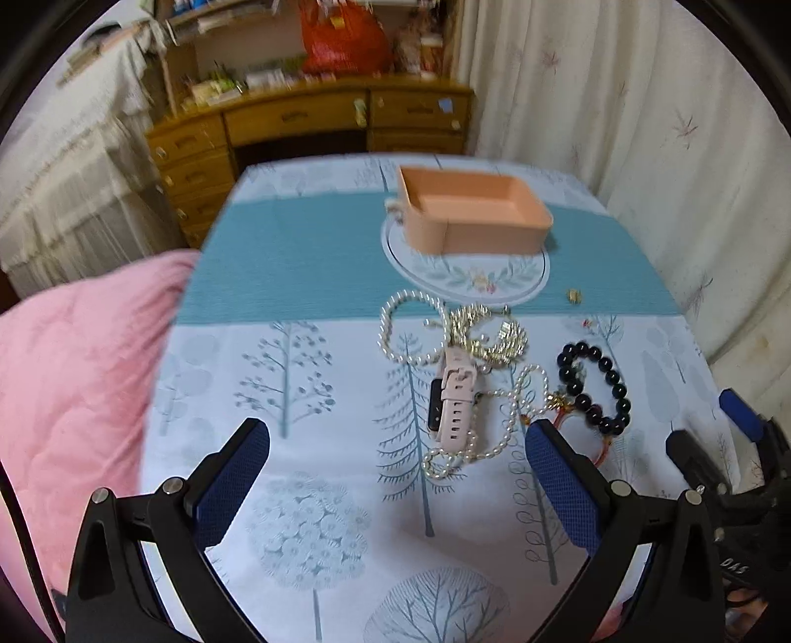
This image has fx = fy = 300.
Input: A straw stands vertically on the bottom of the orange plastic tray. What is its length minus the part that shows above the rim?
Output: 5cm
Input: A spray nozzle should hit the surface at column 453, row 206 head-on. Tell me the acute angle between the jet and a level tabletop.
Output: 87°
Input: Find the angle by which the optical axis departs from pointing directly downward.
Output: 37°
